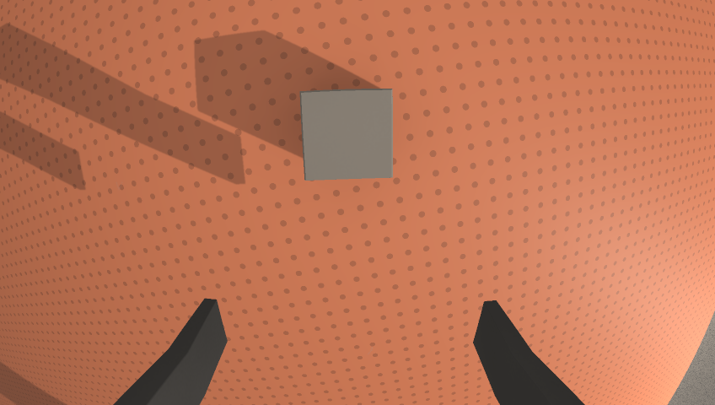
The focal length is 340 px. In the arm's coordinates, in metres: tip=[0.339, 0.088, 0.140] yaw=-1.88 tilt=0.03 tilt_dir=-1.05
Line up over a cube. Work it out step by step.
Cube: pixel (347, 133)
Spot straight below the gripper: (348, 251)
Offset right in the image ~ 0.000 m
Offset up in the image ~ 0.060 m
Image right, in the arm's axes = (cos(yaw), sin(yaw)) = (cos(-1.88), sin(-1.88)) = (-0.304, -0.953)
Image up, in the arm's axes = (-sin(yaw), cos(yaw)) = (0.953, -0.304)
Move = offset right * image right + offset up * image up = 0.000 * (-0.304, -0.953) + 0.060 * (0.953, -0.304) = (0.057, -0.018) m
Target = tip + move = (0.339, 0.088) + (0.057, -0.018) = (0.396, 0.070) m
Distance to move = sqrt(0.057**2 + (-0.018)**2) = 0.060 m
Lined up before moving (within 0.02 m)? 0.060 >= 0.02, so no
